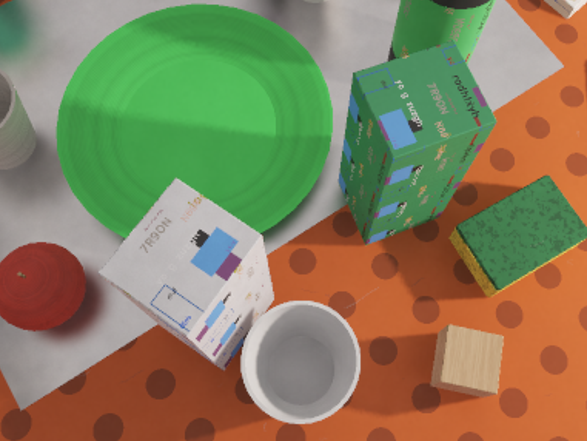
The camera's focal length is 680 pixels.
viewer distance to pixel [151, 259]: 40.8 cm.
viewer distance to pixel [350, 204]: 60.8 cm.
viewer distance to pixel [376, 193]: 49.5 cm.
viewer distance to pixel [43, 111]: 65.3 cm.
